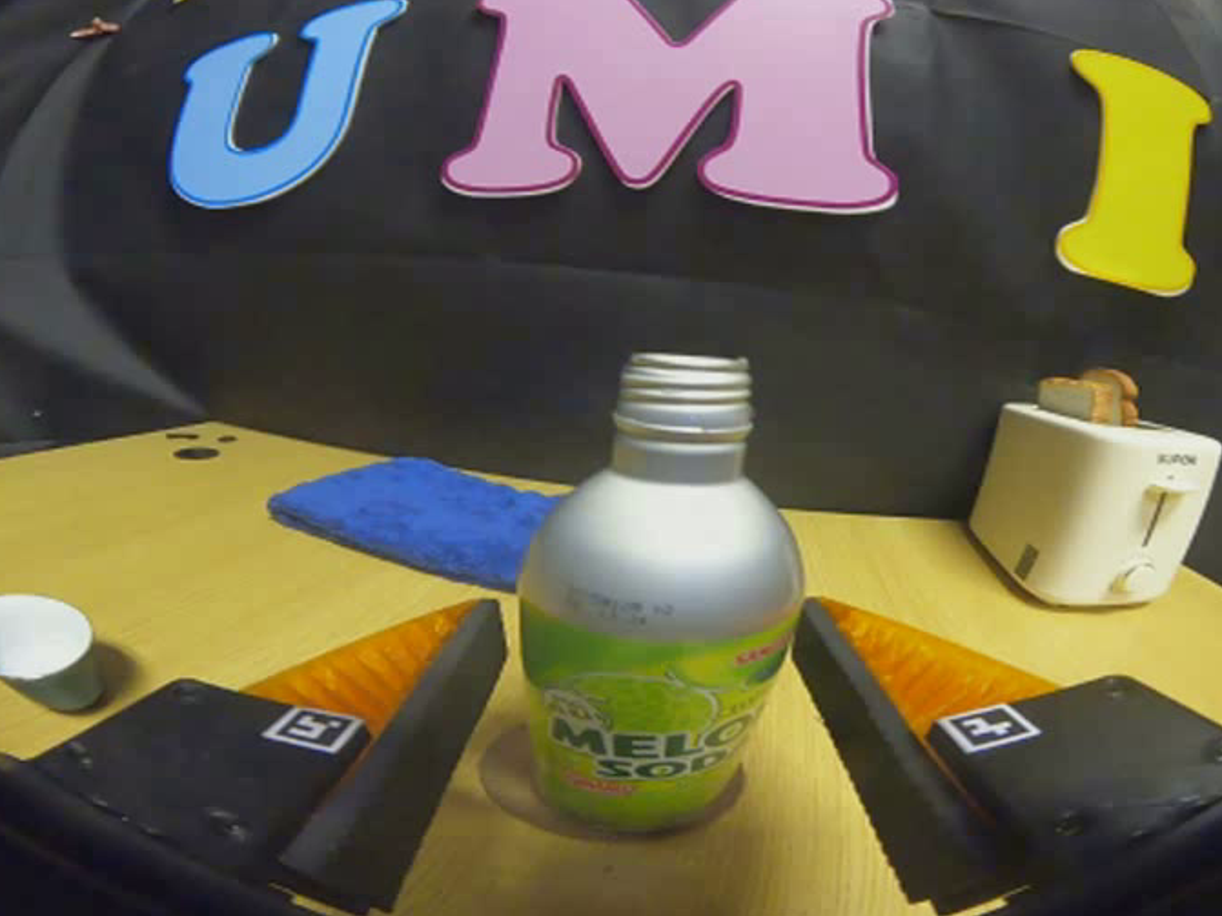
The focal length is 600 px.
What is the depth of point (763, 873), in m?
0.13
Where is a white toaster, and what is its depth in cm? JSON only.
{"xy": [1088, 514], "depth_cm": 30.4}
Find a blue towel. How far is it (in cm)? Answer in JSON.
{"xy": [416, 514], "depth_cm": 37.4}
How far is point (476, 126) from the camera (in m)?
0.48
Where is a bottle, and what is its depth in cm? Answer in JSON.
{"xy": [658, 581], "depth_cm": 11.7}
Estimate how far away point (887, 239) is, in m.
0.46
